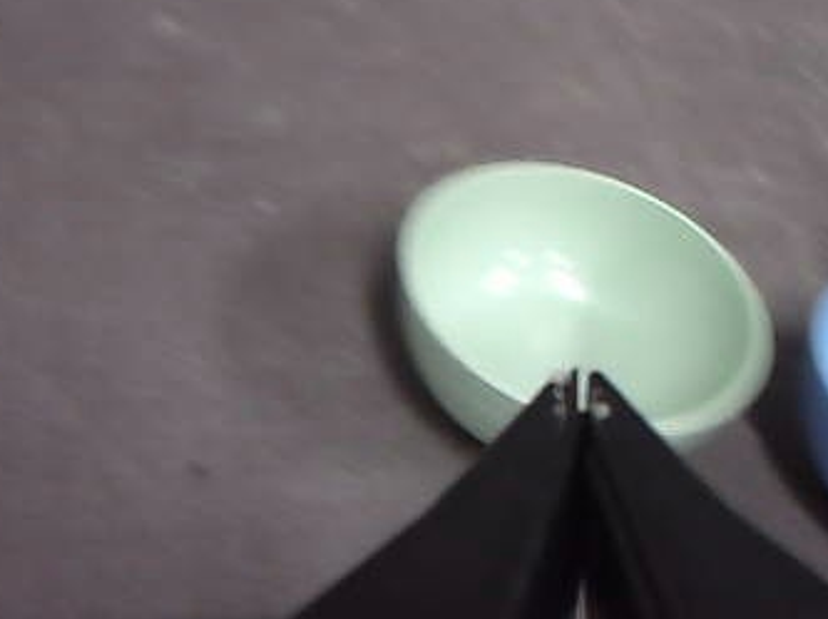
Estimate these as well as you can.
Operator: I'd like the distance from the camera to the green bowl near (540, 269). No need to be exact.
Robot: Close to 46 centimetres.
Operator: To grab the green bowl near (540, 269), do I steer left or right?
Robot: That's left.
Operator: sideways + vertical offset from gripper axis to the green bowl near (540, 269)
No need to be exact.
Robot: Shift 2 centimetres to the left and 12 centimetres down.
